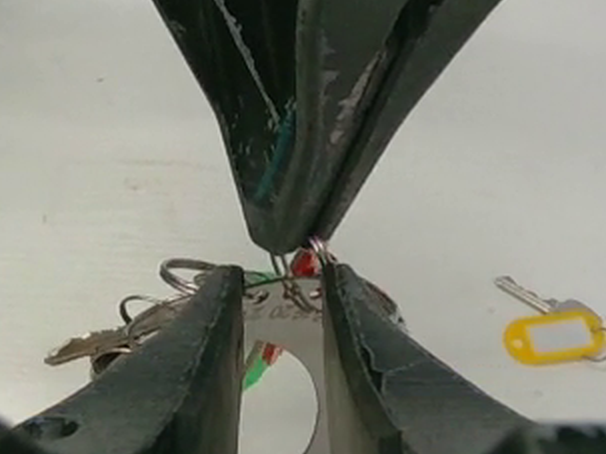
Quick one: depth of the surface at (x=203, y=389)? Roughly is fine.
I'd say 0.09 m.
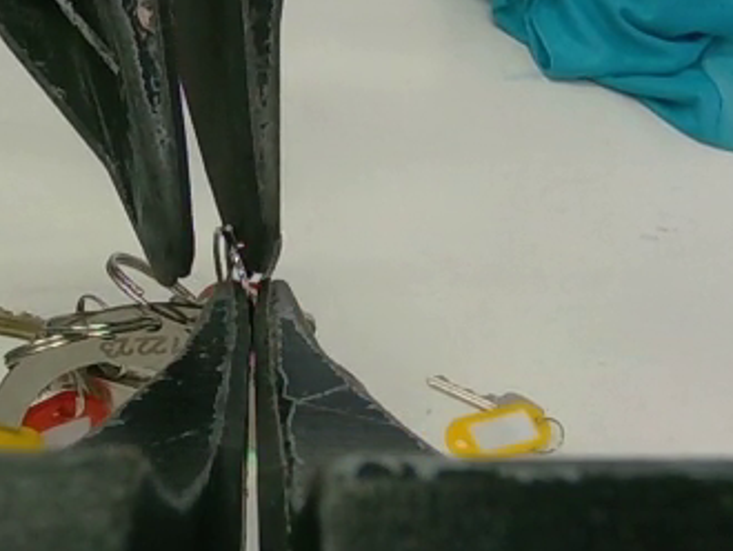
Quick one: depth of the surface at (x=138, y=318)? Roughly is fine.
I'd say 0.16 m.
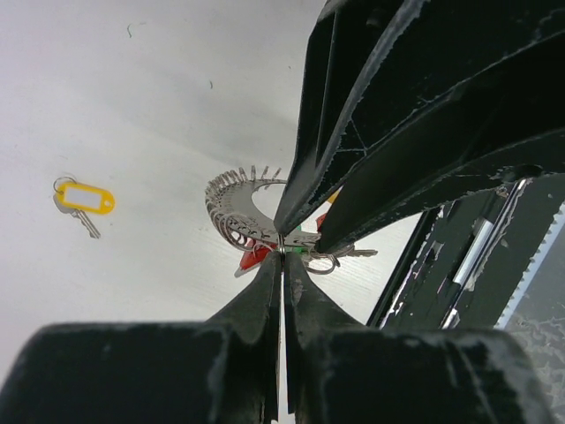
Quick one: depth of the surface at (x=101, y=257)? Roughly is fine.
I'd say 0.32 m.
